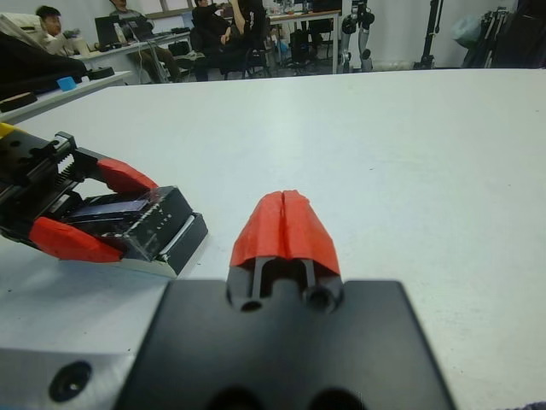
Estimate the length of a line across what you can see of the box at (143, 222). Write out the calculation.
Physical size ≈ 8.1 cm
Edges: (106, 195), (190, 255)
Size in the image = √((190 − 106)² + (255 − 195)²) = 103 px
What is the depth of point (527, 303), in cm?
13.5
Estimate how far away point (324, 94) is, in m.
0.49
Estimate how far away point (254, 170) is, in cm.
28.7
